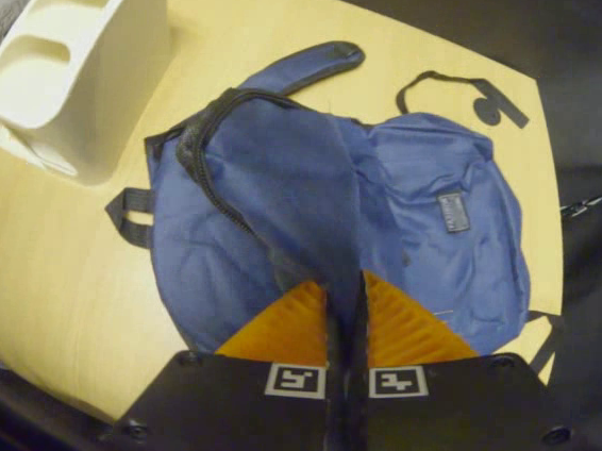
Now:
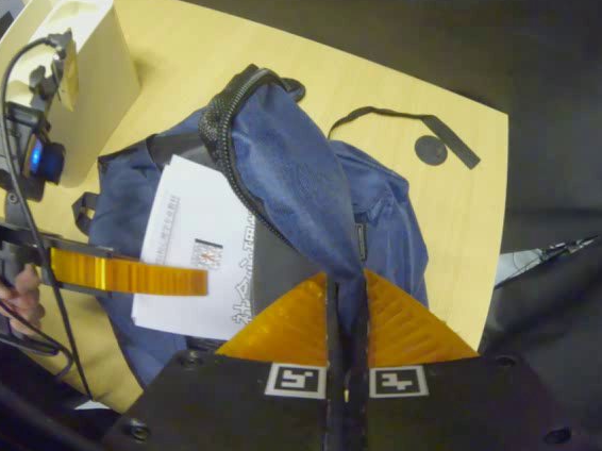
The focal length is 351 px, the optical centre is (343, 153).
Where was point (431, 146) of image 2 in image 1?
[487, 108]
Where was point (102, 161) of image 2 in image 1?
[152, 143]
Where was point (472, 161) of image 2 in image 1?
[522, 121]
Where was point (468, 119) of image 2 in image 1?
[508, 83]
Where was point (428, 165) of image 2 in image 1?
[489, 126]
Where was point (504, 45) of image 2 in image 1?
[551, 15]
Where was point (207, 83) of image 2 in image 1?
[254, 49]
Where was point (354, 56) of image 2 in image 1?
[397, 23]
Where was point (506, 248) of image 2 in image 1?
hidden
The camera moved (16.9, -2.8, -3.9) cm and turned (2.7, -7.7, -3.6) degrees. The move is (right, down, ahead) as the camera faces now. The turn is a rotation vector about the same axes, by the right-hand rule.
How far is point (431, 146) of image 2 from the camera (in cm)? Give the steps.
In image 1: (487, 108)
Lens distortion: too large to triangulate
Depth ≈ 54.2 cm
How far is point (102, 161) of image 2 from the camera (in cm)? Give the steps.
In image 1: (152, 143)
Lens distortion: too large to triangulate
Depth ≈ 38.9 cm
